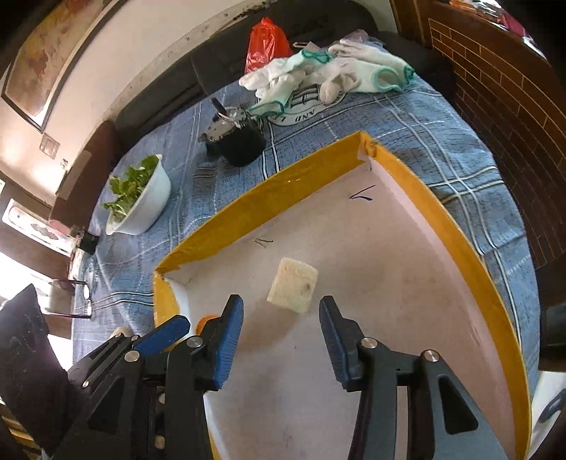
Q: What depth does the camera see the spot at (145, 97) at (cm)? Use a full sentence.
A: The distance between the camera and the spot at (145, 97) comes out to 104.7 cm.
Q: Report the depth value at the spot at (271, 125). (Unit: cm) Use a full sentence.
A: The spot at (271, 125) lies at roughly 27.0 cm from the camera.
Q: Estimate the camera's range to the spot at (323, 190). (Unit: cm) Use a full sentence.
A: The distance between the camera and the spot at (323, 190) comes out to 18.2 cm.
Q: whether the spot at (291, 318) is farther from the viewer than the spot at (386, 336)
Yes or no?
A: Yes
Q: How far is the spot at (173, 73) from where the picture was taken (cm)? Use a full sentence.
A: The estimated depth of the spot at (173, 73) from the camera is 94.2 cm.
Q: The spot at (323, 190) is how far from the spot at (386, 336) (cm)? Use a full sentence.
A: A straight line from the spot at (386, 336) to the spot at (323, 190) would be 12.7 cm long.
Q: Depth of the spot at (280, 384) from the viewer (cm)? Use a full sentence.
A: In camera coordinates, the spot at (280, 384) has a depth of 14.1 cm.
